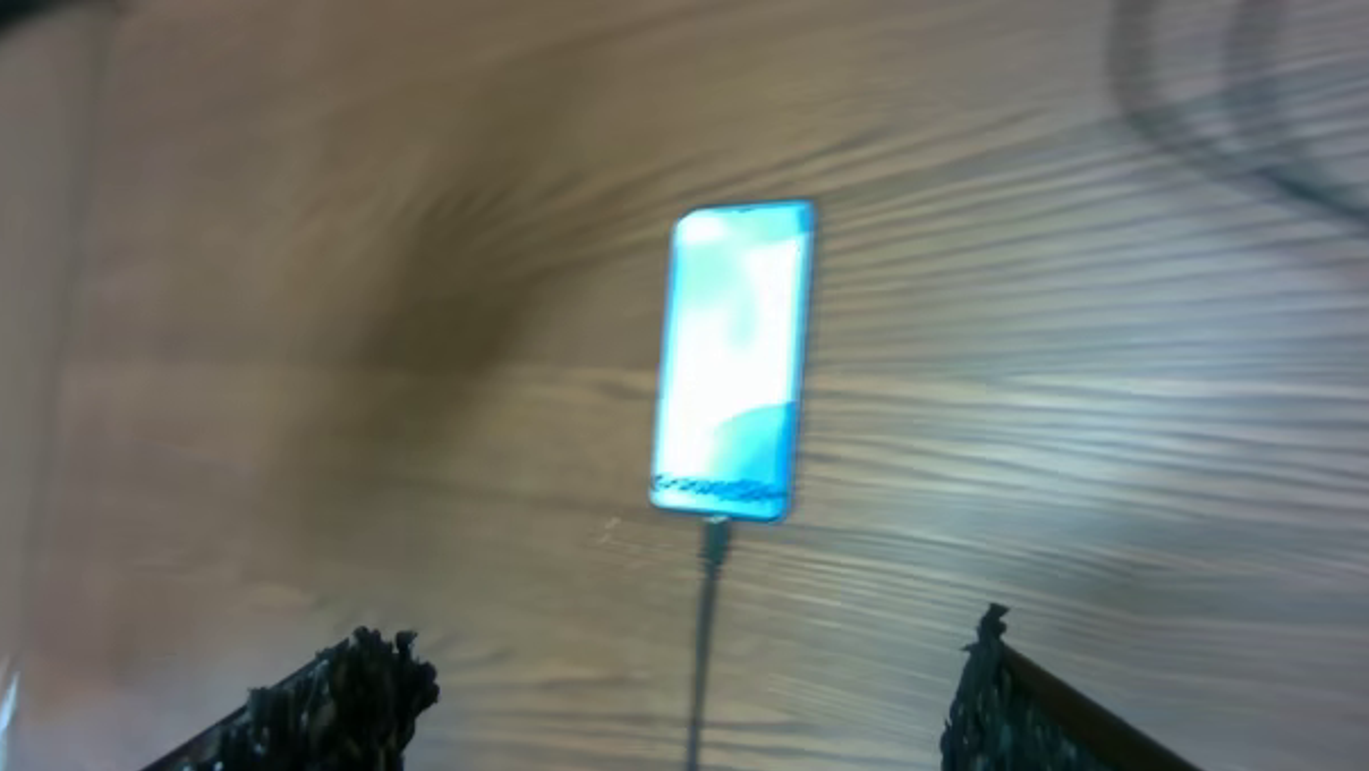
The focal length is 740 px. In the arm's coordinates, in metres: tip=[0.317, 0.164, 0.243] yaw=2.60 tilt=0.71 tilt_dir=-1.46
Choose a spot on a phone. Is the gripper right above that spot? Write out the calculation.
Phone: pixel (733, 350)
Where the gripper would land: (963, 548)
Offset right in the picture: about -0.107 m
Offset up in the picture: about 0.095 m
Picture right, in the arm's axes = (cos(yaw), sin(yaw)) = (cos(2.60), sin(2.60)) = (-0.857, 0.516)
Picture up, in the arm's axes = (-sin(yaw), cos(yaw)) = (-0.516, -0.857)
Move = offset right * picture right + offset up * picture up = -0.107 * (-0.857, 0.516) + 0.095 * (-0.516, -0.857) = (0.043, -0.137) m
New position = tip + move = (0.317, 0.164) + (0.043, -0.137) = (0.360, 0.027) m
Length of the move = sqrt(0.043^2 + (-0.137)^2) = 0.144 m
Lined up (within 0.02 m)? 0.144 >= 0.02, so no
